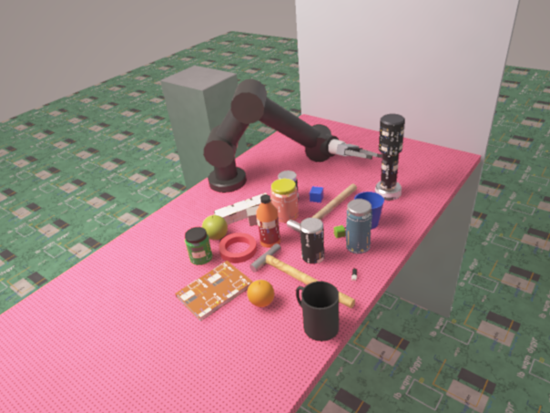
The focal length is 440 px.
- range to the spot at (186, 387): 0.97 meters.
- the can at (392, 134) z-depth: 1.33 meters.
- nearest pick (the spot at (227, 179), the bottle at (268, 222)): The bottle at (268, 222).
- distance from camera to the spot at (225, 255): 1.28 meters.
